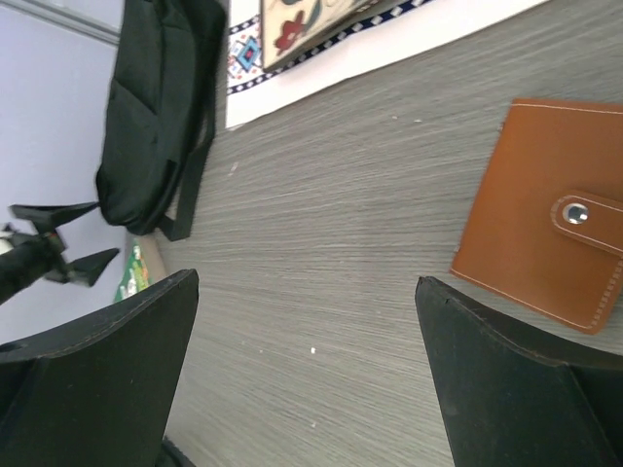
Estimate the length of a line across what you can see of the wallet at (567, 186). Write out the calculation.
Real span ~ 10.2 cm
Edges: (525, 305), (598, 104)
Span in pixels = sqrt((598 - 525)**2 + (305 - 104)**2) = 214 px
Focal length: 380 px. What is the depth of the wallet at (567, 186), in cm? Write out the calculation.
Distance from the camera = focal length * real span / span in pixels = 380 * 10.2 / 214 = 18.1 cm
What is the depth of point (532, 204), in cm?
19.5
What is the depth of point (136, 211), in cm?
59.5
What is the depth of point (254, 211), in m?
0.416
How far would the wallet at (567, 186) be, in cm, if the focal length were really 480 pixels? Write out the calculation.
Distance from the camera = focal length * real span / span in pixels = 480 * 10.2 / 214 = 22.9 cm
